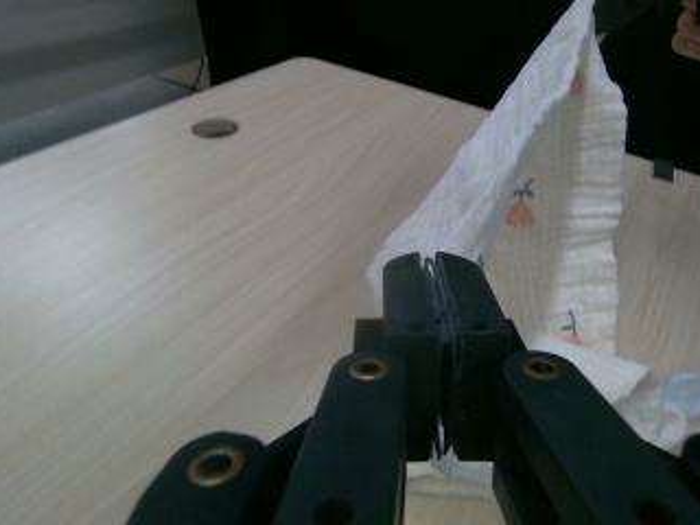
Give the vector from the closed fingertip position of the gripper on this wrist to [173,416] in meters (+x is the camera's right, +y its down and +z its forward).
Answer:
(-0.112, 0.075, 0.149)

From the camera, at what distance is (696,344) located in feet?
1.004

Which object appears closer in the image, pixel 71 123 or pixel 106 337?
pixel 106 337

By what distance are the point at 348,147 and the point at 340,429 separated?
45.9cm

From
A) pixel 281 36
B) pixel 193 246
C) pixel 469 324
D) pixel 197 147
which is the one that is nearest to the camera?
pixel 469 324

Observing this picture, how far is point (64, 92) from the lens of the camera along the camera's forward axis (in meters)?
1.459

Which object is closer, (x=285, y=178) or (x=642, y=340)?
(x=642, y=340)

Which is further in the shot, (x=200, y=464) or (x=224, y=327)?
(x=224, y=327)

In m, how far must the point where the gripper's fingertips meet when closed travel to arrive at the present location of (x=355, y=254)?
0.254

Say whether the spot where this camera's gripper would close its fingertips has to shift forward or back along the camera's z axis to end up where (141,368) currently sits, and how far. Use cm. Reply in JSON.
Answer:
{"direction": "forward", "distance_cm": 17.1}

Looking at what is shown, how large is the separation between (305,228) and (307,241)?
0.017 metres

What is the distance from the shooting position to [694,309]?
13.02 inches

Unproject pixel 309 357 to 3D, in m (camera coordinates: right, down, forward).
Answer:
(-0.024, 0.058, 0.293)

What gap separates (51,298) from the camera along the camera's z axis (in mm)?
323

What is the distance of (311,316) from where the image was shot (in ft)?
1.044

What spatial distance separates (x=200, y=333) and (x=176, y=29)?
5.551 feet

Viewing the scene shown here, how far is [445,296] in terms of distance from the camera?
0.305 ft

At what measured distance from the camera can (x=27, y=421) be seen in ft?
0.846

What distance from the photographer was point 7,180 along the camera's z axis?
1.397 feet

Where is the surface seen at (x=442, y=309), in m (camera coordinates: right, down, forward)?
(0.018, 0.009, 0.091)

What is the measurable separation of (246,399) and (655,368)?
254 millimetres

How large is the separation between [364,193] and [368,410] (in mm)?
377

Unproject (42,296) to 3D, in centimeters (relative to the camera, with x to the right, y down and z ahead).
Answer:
(-20.1, 2.2, 32.4)

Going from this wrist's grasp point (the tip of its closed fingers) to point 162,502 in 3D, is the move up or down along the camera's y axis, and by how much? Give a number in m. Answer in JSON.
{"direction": "down", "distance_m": 0.019}

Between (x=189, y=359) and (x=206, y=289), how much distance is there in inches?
2.32

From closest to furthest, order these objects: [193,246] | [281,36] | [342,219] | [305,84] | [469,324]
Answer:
[469,324]
[193,246]
[342,219]
[305,84]
[281,36]

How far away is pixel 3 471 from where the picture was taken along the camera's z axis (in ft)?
0.780
